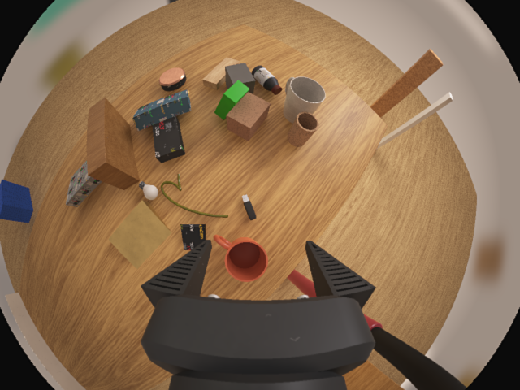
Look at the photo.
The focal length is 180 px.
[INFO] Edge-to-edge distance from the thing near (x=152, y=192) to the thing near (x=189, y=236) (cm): 8.9
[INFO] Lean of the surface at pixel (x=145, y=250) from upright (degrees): 71
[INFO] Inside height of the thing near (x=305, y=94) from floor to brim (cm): 10.2
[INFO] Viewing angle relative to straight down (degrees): 13
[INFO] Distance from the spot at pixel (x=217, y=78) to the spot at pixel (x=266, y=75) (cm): 14.0
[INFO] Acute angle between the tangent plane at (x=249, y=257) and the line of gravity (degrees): 90
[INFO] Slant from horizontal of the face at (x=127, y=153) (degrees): 90
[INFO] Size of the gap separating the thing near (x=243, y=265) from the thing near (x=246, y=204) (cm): 3.8
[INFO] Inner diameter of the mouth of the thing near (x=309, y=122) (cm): 4.6
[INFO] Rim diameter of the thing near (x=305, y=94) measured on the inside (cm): 8.6
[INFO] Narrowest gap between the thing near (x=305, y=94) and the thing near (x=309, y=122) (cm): 1.1
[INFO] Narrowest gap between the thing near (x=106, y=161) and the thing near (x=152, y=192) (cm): 1.9
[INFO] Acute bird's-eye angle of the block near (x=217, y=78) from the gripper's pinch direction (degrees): 64
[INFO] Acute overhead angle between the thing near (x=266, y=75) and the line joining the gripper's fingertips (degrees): 54
